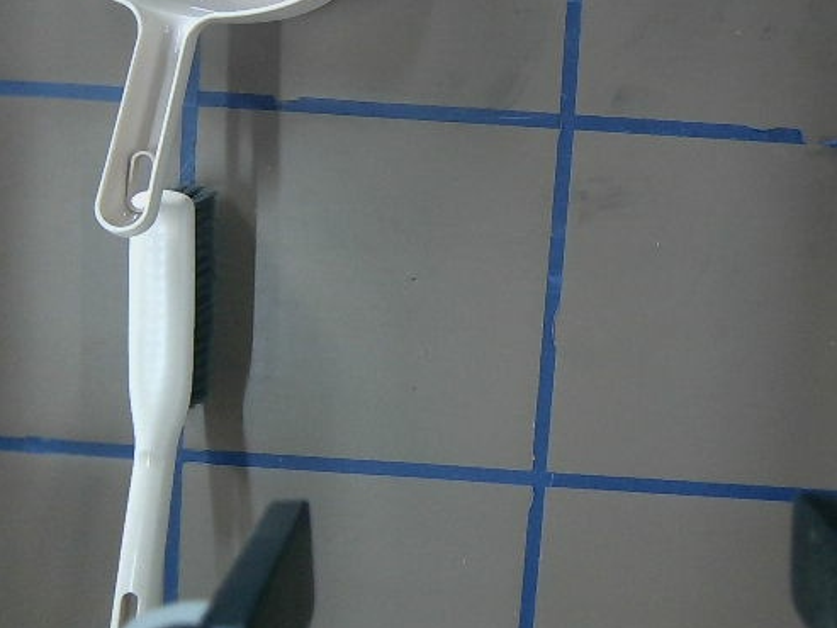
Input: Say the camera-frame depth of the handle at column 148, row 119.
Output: 43 cm
